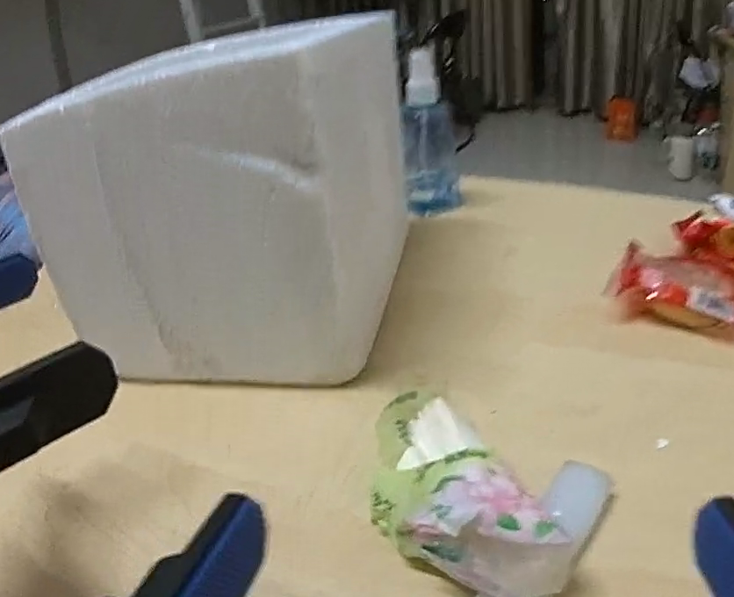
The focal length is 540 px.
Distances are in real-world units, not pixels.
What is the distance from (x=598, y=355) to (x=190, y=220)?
20.0cm

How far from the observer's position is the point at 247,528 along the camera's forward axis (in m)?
0.101

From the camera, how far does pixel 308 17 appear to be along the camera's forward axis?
3612mm

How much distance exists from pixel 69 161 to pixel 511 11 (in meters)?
3.459

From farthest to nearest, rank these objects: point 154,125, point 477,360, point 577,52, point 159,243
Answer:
point 577,52, point 477,360, point 159,243, point 154,125

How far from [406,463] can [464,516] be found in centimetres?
4.1

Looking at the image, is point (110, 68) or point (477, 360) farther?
point (110, 68)

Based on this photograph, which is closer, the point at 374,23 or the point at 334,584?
the point at 334,584

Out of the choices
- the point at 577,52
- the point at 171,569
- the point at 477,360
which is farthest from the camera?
the point at 577,52

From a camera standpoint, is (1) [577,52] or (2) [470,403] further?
(1) [577,52]

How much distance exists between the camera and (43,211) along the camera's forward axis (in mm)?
234

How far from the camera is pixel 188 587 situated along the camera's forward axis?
0.078 meters

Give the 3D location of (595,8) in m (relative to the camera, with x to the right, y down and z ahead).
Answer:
(1.278, -1.809, 2.724)

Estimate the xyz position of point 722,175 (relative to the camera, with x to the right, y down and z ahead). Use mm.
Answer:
(1547, -597, 1989)

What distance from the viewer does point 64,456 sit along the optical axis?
0.807ft

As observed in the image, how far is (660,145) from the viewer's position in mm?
2609

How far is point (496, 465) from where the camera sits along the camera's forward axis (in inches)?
6.18

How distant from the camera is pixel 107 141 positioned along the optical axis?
206 millimetres

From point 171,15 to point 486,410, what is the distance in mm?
3144

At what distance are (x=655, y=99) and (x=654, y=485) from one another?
3.176 metres

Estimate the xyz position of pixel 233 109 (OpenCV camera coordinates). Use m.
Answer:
(-0.052, -0.070, 0.189)

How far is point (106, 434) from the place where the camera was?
256 millimetres

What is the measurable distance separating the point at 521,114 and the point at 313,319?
11.340 ft
